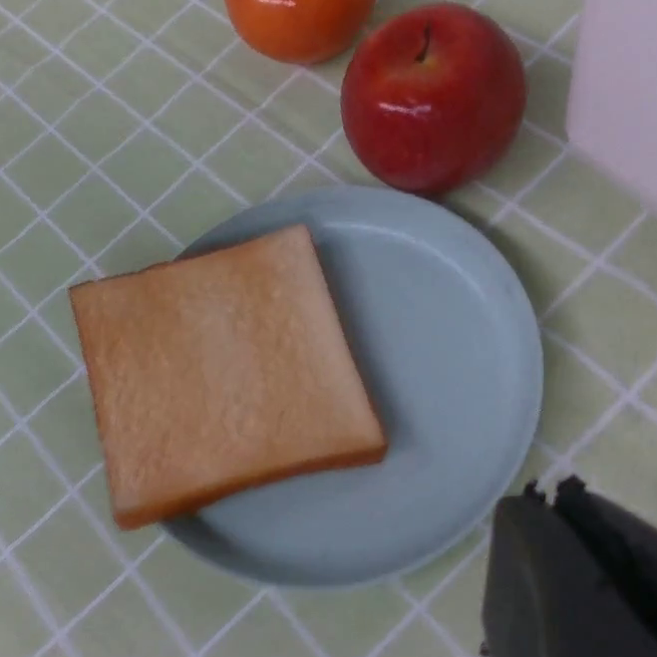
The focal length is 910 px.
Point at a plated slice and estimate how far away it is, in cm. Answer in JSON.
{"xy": [219, 367], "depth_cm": 41.1}
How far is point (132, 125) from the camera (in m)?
0.55
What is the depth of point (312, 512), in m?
0.40
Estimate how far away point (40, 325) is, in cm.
50.3
